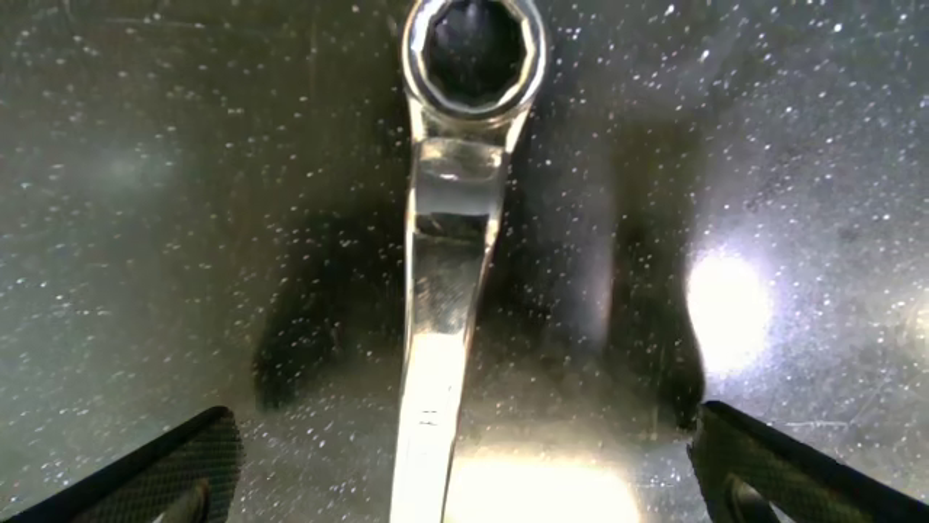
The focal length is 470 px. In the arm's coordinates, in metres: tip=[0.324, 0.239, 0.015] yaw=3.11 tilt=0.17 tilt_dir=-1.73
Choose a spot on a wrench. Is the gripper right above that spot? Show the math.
Wrench: pixel (450, 291)
Where the gripper would land: (456, 435)
Gap right in the image ≈ 0.000 m
Gap up in the image ≈ 0.033 m
Image right, in the arm's axes = (cos(yaw), sin(yaw)) = (cos(3.11), sin(3.11)) = (-1.000, 0.032)
Image up, in the arm's axes = (-sin(yaw), cos(yaw)) = (-0.032, -1.000)
Move = gap right × image right + gap up × image up = 0.000 × (-1.000, 0.032) + 0.033 × (-0.032, -1.000) = (-0.001, -0.033) m
Target = tip + move = (0.324, 0.239) + (-0.001, -0.033) = (0.323, 0.206) m
Length of the move = √((-0.001)² + (-0.033)²) = 0.033 m
Lined up (within 0.02 m)? 0.033 ≥ 0.02, so no
